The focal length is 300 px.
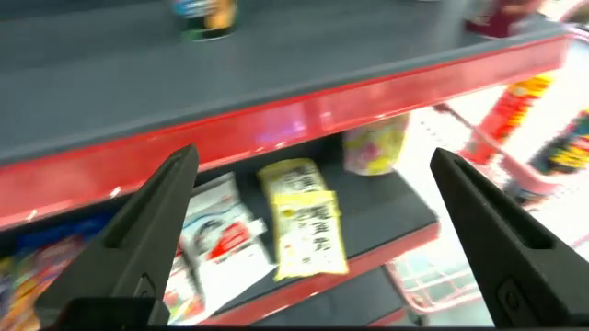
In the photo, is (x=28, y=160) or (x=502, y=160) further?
(x=502, y=160)

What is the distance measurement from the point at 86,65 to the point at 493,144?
0.615 meters

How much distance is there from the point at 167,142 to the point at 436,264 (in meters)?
1.196

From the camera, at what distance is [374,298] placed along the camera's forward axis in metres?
0.963

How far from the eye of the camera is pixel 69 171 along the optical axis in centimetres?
21.9

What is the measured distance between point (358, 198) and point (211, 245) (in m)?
0.351

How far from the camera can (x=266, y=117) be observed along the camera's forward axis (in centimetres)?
25.5

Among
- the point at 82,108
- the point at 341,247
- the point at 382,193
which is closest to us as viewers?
the point at 82,108

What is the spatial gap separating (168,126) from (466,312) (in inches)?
48.26

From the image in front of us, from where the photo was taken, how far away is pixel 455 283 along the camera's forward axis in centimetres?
110.3

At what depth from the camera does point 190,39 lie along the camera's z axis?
1.126 ft

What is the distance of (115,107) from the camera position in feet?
0.820

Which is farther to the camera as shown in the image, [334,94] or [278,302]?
[278,302]

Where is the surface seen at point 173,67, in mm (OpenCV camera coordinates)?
(-119, -102, 296)

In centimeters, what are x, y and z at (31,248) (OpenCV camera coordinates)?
(-50.9, 15.0, 57.9)

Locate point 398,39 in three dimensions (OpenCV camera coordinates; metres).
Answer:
(0.114, -0.144, 0.327)

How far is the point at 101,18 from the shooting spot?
1.307 feet

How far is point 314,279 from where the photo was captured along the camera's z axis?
1.904 ft

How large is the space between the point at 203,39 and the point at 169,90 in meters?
0.107

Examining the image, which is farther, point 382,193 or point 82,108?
point 382,193

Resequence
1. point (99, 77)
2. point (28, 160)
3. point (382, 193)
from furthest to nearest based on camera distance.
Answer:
point (382, 193) → point (99, 77) → point (28, 160)

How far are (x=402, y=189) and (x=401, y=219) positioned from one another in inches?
3.51

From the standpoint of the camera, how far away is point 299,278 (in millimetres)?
578
